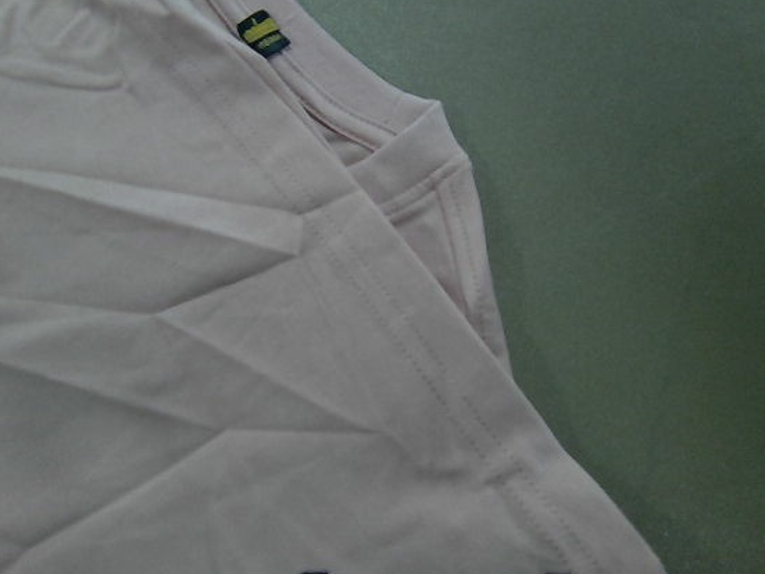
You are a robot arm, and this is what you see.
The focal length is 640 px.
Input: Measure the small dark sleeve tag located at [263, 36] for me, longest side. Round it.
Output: roughly 2 cm
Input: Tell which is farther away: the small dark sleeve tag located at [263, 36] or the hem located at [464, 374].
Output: the small dark sleeve tag
